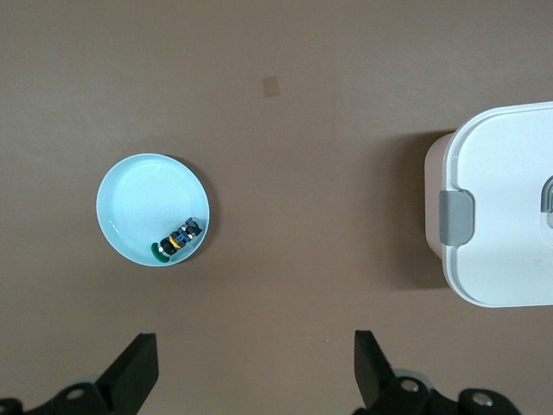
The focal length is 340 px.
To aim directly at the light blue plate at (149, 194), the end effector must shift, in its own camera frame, up.
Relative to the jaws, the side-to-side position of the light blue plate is 8.0 inches to the left.
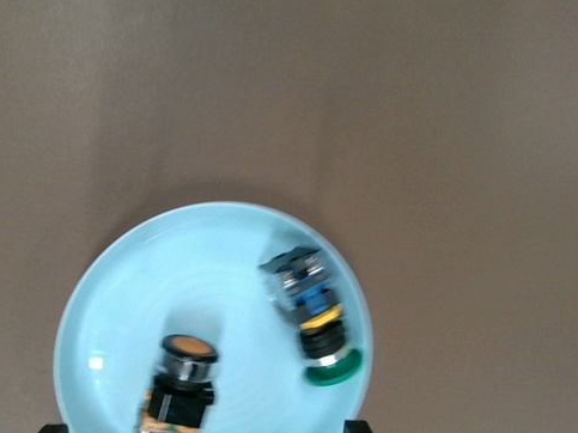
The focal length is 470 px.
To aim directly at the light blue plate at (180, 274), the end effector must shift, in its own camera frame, up.
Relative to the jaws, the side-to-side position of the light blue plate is 0.9 inches to the left.
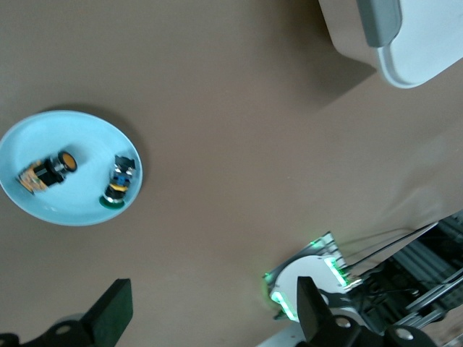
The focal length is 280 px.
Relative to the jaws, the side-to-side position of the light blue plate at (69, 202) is 9.8 inches to the left.
